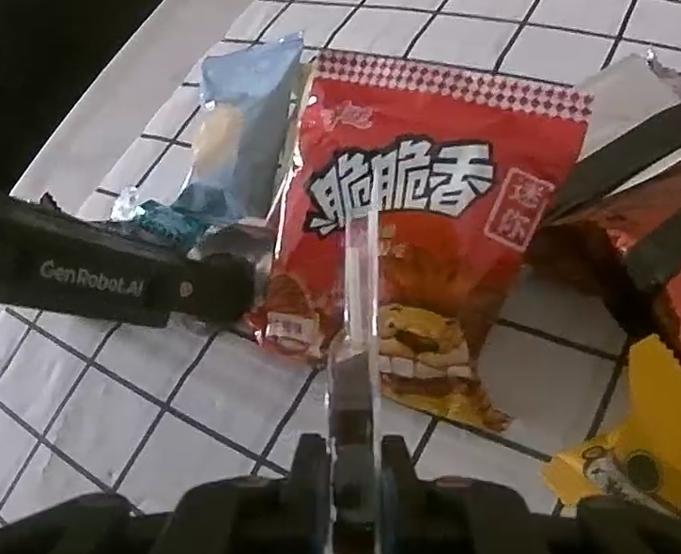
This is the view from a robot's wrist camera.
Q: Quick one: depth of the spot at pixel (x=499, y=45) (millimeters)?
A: 306 mm
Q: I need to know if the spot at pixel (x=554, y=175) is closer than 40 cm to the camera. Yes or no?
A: Yes
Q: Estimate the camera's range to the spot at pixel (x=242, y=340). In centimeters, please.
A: 25.8 cm
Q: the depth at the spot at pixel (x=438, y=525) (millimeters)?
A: 88 mm
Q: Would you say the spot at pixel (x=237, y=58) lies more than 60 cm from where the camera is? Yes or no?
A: No
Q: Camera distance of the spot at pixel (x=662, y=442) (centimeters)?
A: 15.5 cm
